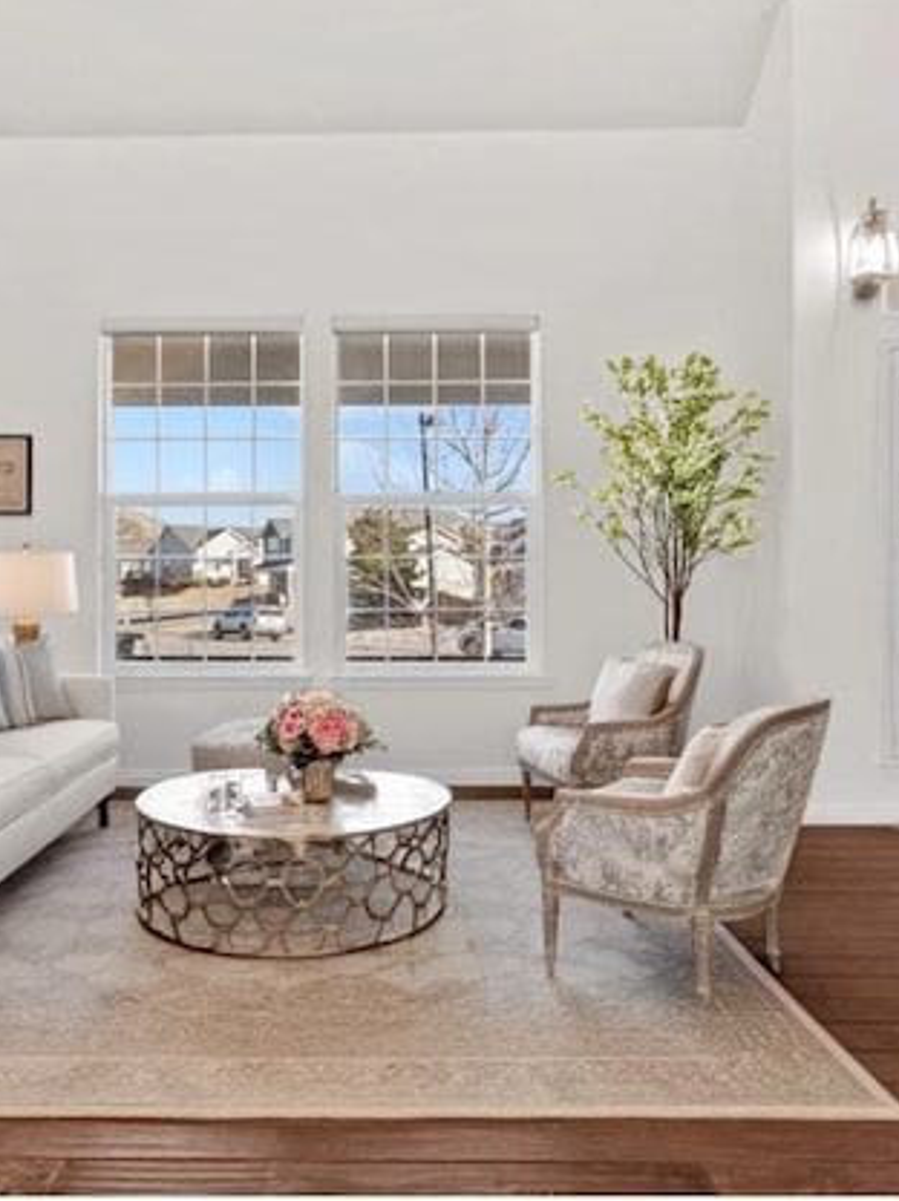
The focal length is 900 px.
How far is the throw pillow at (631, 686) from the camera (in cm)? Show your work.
Endpoints: (592, 692), (669, 692)
Physical size ≈ 34.3 cm
Size in the image = 669 - 592 = 77 px
Depth = focal length · physical size / size in the image = 900 · 34.3 / 77 = 400.9 cm
